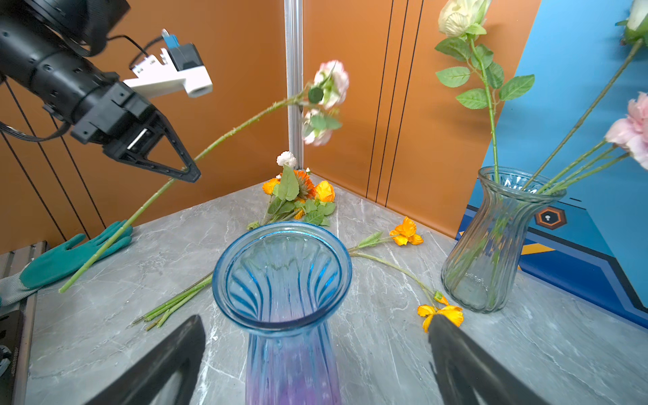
the vase located at (300,263) ahead of fingertips along the approach axis (m): 0.10
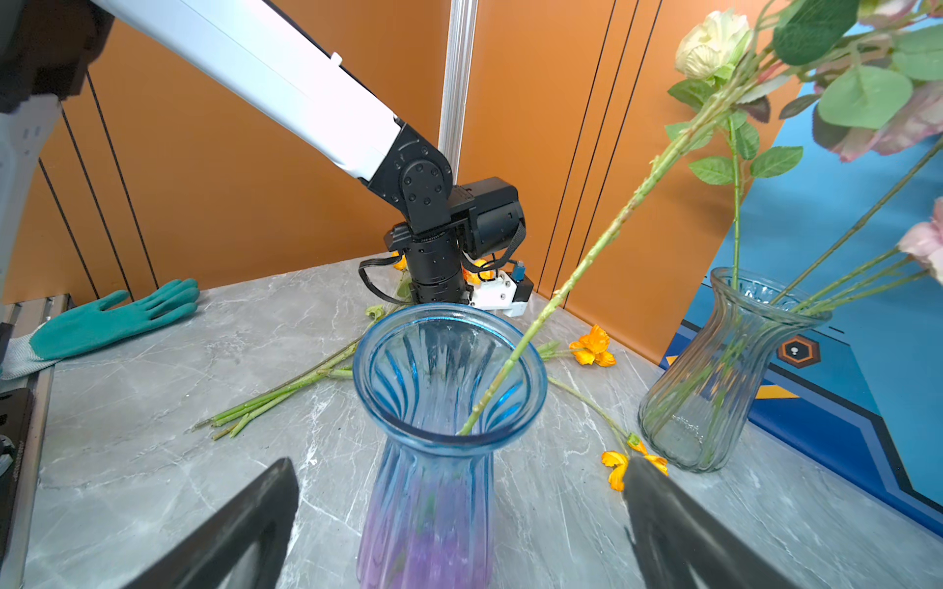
the vase located at (695,406) ahead of fingertips along the approach axis (m): 0.23
